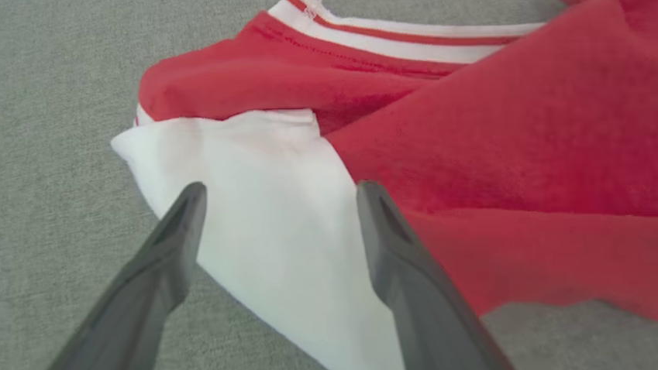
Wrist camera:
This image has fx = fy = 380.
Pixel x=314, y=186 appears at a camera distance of 13.0 cm.
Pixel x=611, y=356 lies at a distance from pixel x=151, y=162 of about 17.1 cm.
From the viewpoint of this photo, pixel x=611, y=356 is 13.6 cm away.
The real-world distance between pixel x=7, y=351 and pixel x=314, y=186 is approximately 13.4 cm.
